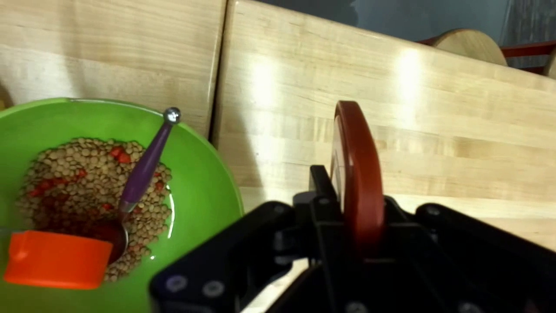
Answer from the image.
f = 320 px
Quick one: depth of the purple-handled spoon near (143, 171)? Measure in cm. 21.9 cm.
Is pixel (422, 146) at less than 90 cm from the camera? Yes.
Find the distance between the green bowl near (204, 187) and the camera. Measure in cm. 26.6 cm.
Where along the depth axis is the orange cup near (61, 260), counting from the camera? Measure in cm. 21.2 cm.
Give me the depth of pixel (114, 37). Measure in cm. 26.5 cm.
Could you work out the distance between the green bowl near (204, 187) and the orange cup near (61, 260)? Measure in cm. 10.8 cm.
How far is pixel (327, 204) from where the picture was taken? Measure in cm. 12.6 cm.
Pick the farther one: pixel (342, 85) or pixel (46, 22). Pixel (342, 85).
